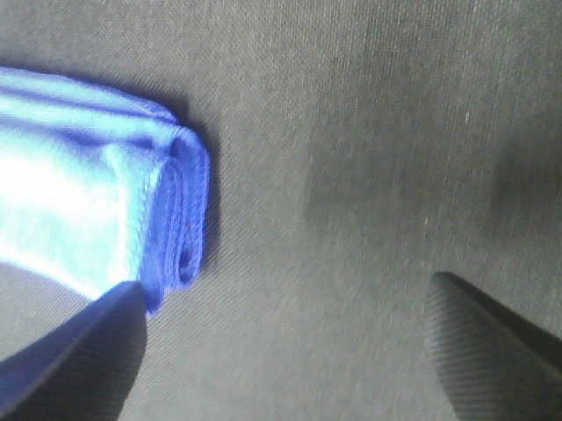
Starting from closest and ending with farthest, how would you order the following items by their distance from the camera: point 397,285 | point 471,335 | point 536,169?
point 471,335
point 536,169
point 397,285

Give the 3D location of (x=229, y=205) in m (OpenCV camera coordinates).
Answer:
(-0.023, 0.005, 0.200)

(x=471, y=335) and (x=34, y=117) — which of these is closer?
(x=471, y=335)

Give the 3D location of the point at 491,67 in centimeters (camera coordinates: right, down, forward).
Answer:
(6.9, -4.2, 14.6)

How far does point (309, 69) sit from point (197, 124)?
58mm

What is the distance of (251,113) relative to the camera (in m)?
0.184

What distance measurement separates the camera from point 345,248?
0.182 meters

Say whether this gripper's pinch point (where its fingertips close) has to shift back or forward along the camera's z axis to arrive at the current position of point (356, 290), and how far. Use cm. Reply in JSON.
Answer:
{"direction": "forward", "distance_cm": 6.4}

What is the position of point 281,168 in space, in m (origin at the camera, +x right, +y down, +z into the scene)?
(0.000, -0.011, 0.185)

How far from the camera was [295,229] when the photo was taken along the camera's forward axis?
18.9cm

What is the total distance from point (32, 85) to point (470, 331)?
0.221 meters

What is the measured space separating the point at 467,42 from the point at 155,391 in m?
0.231

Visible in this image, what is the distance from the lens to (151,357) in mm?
243

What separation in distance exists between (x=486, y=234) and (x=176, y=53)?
0.145 m

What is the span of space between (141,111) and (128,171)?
3.6 centimetres

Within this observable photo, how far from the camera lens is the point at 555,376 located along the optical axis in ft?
0.230

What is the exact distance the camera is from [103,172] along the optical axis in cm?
18.1

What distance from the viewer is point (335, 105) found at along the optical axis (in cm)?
16.9

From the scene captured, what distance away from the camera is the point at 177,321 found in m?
0.229

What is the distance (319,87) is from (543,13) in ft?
0.248

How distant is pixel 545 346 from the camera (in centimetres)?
8.0

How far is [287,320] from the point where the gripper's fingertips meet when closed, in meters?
0.085

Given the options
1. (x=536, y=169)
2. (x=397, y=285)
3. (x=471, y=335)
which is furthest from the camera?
(x=397, y=285)

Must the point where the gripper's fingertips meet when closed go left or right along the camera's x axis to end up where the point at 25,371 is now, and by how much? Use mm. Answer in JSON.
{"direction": "left", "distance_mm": 44}

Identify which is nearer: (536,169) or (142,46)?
(536,169)

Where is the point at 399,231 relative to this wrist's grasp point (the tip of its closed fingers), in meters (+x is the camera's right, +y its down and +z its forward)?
(0.046, -0.017, 0.051)
